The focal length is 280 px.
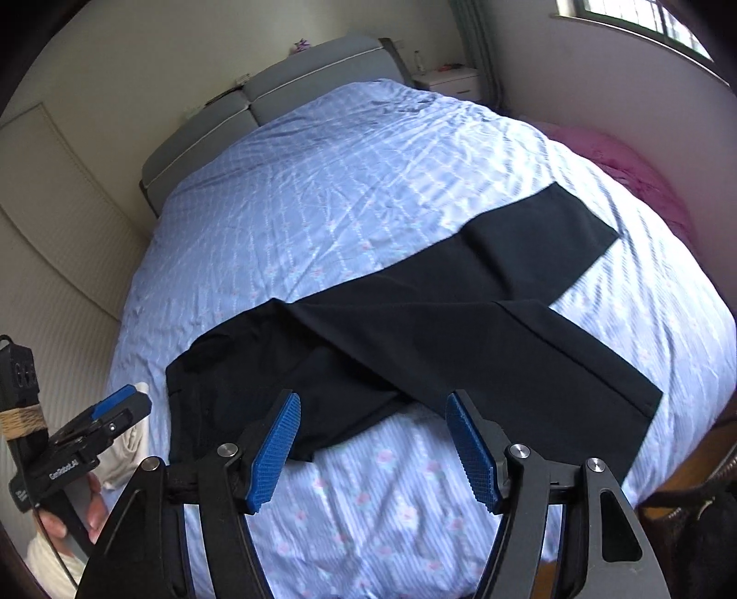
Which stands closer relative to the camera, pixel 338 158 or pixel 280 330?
pixel 280 330

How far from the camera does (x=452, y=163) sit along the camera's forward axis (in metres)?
0.580

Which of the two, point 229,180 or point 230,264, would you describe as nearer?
point 230,264

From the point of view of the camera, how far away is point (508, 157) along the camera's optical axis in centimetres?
54.0

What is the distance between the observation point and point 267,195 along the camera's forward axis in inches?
31.22

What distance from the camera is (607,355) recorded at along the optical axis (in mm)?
276

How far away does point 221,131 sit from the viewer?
121.5cm

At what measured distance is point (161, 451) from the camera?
1.439 ft

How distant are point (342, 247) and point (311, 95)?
1.291 m

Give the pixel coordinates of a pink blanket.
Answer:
[622,161]

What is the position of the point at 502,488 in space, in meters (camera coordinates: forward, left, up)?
(0.060, -0.035, -0.046)

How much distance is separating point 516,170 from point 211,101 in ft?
5.880

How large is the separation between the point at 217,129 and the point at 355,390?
1.708m

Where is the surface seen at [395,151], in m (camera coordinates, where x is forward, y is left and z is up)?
(0.687, -0.064, 0.456)

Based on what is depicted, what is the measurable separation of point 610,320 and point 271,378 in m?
0.519

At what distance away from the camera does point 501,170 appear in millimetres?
520

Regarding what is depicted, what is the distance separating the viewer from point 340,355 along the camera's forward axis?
1.339 feet

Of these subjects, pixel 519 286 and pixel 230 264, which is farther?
pixel 230 264
